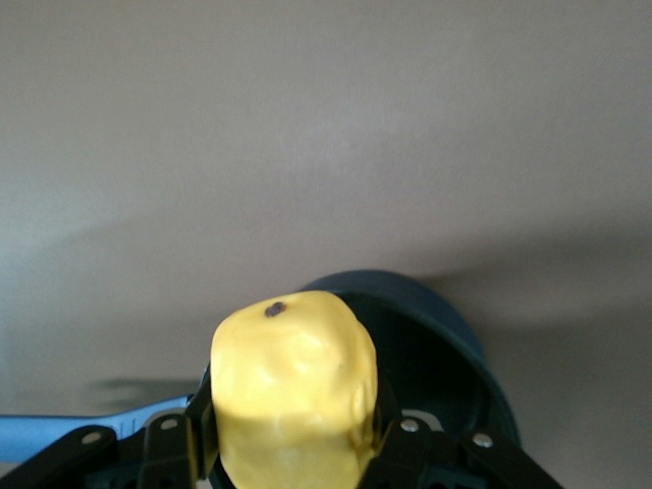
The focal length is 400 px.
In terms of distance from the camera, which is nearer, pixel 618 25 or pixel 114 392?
pixel 618 25

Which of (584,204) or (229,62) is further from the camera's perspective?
(229,62)

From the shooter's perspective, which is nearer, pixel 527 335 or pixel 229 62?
pixel 527 335

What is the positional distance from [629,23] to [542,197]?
99mm

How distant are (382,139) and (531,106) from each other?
8.7cm

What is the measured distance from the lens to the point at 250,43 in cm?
26.4

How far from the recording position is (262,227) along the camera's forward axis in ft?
0.915

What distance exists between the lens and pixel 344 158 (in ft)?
0.847

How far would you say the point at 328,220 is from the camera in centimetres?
26.6

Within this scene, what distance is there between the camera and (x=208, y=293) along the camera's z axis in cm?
29.7

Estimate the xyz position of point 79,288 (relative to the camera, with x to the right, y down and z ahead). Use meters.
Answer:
(-0.208, 0.036, 0.327)

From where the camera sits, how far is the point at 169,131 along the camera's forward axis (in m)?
0.287

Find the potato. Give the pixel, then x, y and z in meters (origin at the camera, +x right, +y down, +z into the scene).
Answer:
[293,393], at (-0.010, 0.043, 0.114)

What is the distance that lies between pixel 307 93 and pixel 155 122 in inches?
4.65

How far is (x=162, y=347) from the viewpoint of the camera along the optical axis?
1.030 feet

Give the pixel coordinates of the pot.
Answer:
[447,352]

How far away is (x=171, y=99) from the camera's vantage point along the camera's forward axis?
0.284 metres

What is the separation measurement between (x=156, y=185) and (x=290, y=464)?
24.3 centimetres

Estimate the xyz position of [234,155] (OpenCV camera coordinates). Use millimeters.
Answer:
(-66, -64, 277)
